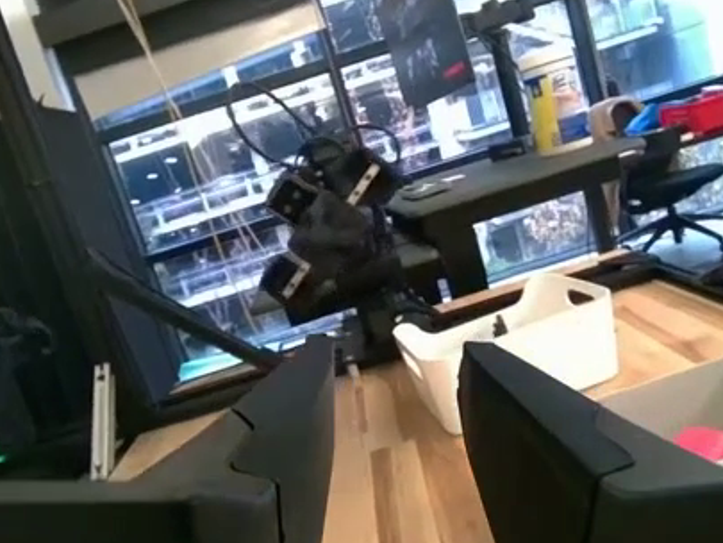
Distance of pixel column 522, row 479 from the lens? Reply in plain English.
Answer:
I'd estimate 8 cm.
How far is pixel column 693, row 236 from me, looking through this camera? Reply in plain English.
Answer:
I'd say 375 cm.
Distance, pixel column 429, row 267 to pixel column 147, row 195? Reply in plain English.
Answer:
I'd say 305 cm.
